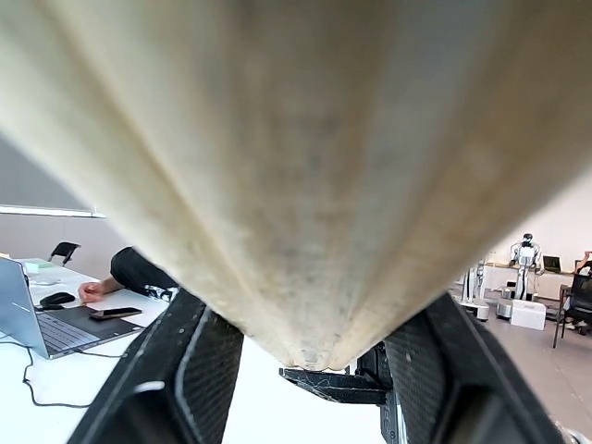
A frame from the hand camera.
<question>Let me know whether the spot at pixel <419, 331> is farther from the camera than 0.03m.
A. No
B. Yes</question>
<answer>B. Yes</answer>
<question>Tell me the distance from the viewpoint to the spot at pixel <186, 286>.
A. 0.020m
B. 0.115m
C. 0.035m
D. 0.064m</question>
<answer>D. 0.064m</answer>
<question>Guess how far the spot at pixel <415, 134> is from the lens.
A. 0.039m
B. 0.020m</question>
<answer>A. 0.039m</answer>
<question>Say the depth of the spot at pixel <412, 288>.
A. 0.039m
B. 0.060m</question>
<answer>B. 0.060m</answer>
<question>What distance separates the spot at pixel <256, 185> from the spot at pixel <415, 134>?
A. 0.006m
B. 0.012m
C. 0.024m</question>
<answer>C. 0.024m</answer>
<question>What's the depth to the spot at pixel <256, 185>?
A. 0.018m
B. 0.028m
C. 0.070m
D. 0.044m</question>
<answer>D. 0.044m</answer>
